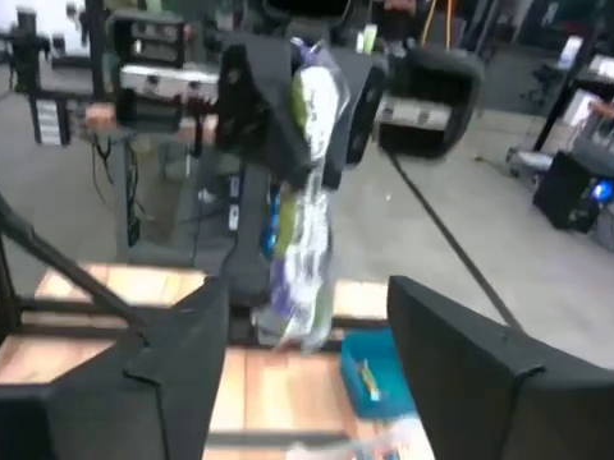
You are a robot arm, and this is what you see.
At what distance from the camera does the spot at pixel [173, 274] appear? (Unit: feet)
around 3 feet

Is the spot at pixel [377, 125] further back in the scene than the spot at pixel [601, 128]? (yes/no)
no

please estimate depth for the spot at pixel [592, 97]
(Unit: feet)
around 11 feet

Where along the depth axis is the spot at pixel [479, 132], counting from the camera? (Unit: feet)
around 17 feet

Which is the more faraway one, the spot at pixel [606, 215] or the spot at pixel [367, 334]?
the spot at pixel [606, 215]

